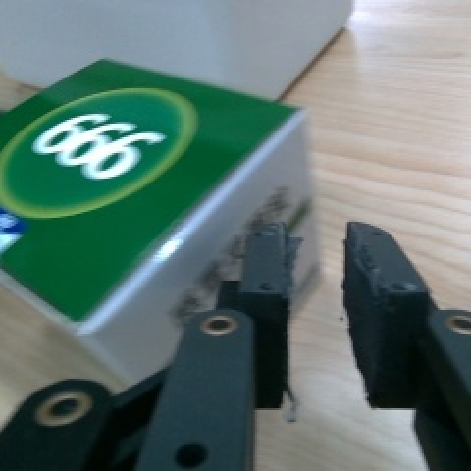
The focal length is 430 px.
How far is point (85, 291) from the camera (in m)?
0.082
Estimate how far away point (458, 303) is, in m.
0.151
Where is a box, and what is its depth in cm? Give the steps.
Location: (104, 193)
Opposite edges: (6, 283), (303, 115)
Apparent span = √((303 − 6)² + (283 − 115)²) = 341 px
Real span ≈ 7.9 cm
Distance = focal length × real span / apparent span = 430 × 7.9 / 341 = 10.0 cm
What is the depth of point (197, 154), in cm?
10.4
